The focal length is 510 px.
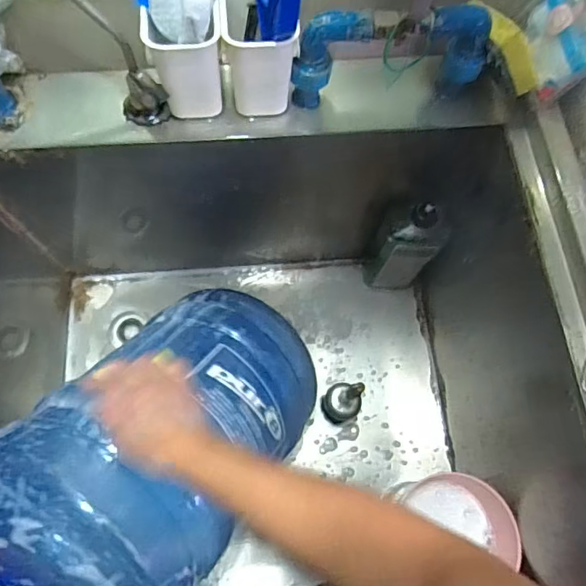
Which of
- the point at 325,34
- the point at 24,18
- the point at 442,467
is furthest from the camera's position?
the point at 442,467

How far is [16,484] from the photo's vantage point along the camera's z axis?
43.4 centimetres

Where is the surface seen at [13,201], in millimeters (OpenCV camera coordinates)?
(-495, -162, 890)

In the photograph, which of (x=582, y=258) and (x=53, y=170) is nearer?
(x=582, y=258)

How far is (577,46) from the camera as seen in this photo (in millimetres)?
495

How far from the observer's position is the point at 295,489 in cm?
40.0

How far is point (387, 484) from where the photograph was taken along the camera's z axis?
80.1 cm

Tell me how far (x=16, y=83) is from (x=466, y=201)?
1.852ft

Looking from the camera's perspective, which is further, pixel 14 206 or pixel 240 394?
pixel 14 206

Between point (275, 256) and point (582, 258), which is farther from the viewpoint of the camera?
point (275, 256)

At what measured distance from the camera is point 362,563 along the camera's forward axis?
1.188 feet

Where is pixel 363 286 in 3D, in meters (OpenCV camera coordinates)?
(0.123, -0.012, 0.888)

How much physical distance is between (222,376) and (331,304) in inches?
13.99

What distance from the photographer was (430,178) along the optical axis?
710 millimetres

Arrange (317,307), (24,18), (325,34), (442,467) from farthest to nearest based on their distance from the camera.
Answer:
(317,307), (442,467), (24,18), (325,34)

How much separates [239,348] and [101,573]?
25.9cm

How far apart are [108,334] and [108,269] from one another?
123 millimetres

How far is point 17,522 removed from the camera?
16.43 inches

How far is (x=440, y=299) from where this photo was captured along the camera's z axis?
0.87 meters

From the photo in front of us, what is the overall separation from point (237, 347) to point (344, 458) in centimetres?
32.3

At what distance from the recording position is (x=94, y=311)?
86.3cm

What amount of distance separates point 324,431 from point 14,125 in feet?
2.01

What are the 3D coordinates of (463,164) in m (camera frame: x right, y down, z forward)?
(0.223, -0.168, 0.662)
